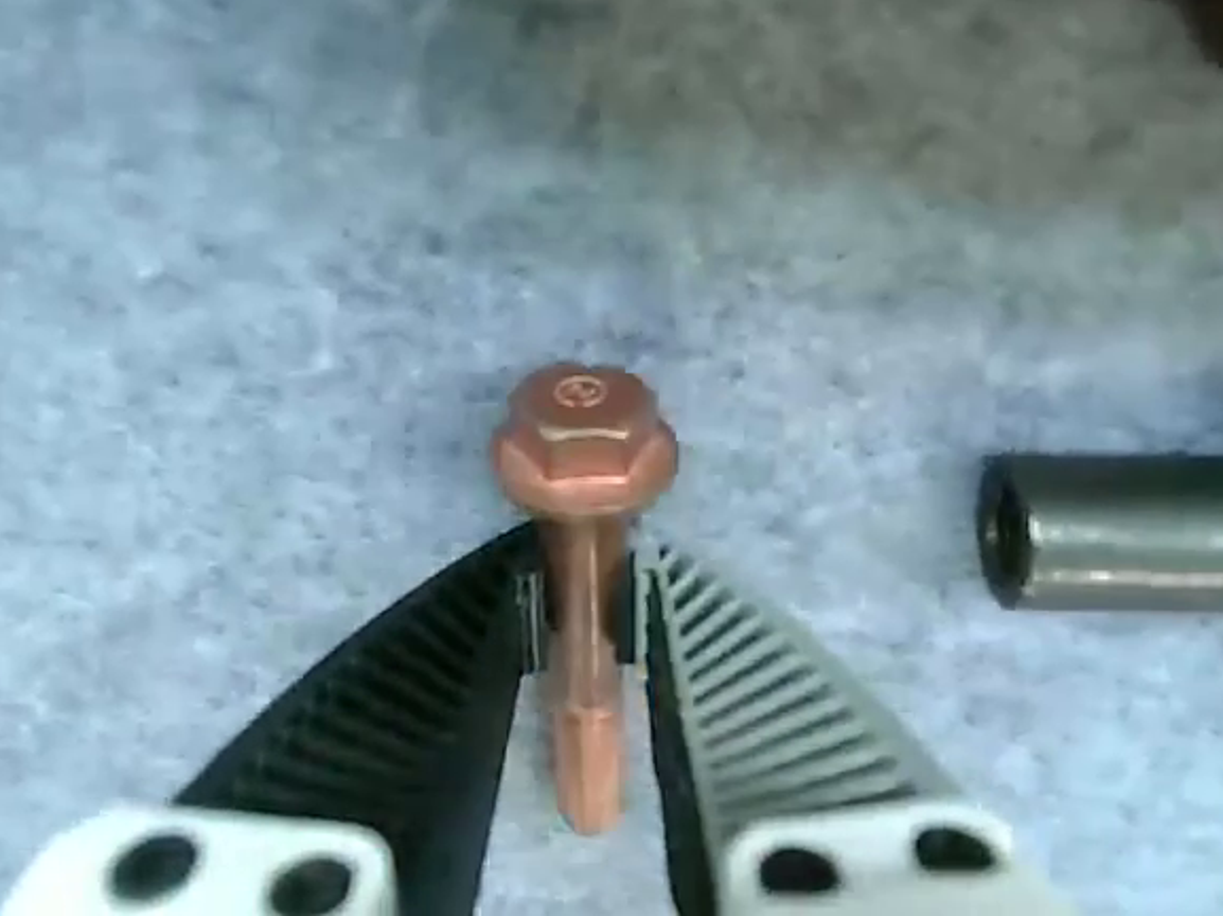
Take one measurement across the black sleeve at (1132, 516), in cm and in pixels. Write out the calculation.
Physical size ≈ 1.6 cm
Edges: (1131, 609), (1133, 456)
Size in pixels = √((1133 - 1131)² + (609 - 456)²) = 153 px
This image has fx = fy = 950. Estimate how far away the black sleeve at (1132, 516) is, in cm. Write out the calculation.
Distance from the camera = focal length · physical size / size in pixels = 950 · 1.6 / 153 = 9.9 cm
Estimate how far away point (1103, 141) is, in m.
0.09
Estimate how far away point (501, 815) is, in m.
0.14
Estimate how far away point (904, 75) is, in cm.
9.0
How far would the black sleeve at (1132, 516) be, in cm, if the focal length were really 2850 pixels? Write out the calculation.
Distance from the camera = focal length · physical size / size in pixels = 2850 · 1.6 / 153 = 29.8 cm
